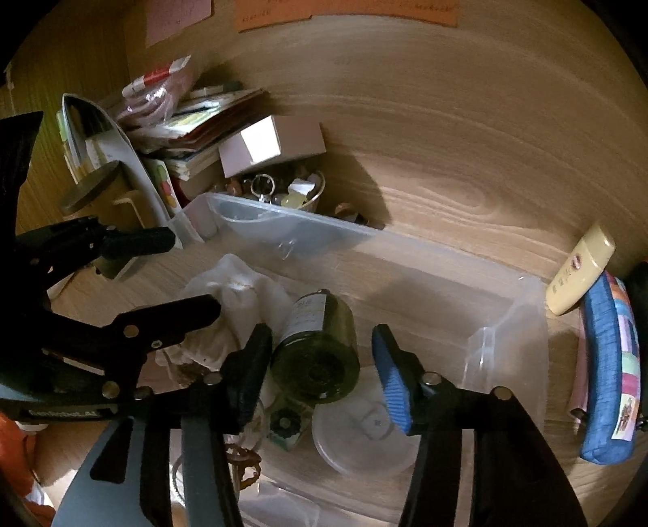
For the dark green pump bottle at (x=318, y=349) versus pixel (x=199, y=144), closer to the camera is the dark green pump bottle at (x=318, y=349).
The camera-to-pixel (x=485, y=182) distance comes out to 0.176 meters.
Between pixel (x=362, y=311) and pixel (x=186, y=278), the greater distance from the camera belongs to pixel (x=186, y=278).
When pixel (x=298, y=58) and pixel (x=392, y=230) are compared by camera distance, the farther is pixel (x=392, y=230).
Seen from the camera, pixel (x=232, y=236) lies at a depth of 0.217 meters.
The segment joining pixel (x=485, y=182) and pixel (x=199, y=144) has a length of 0.248 meters.
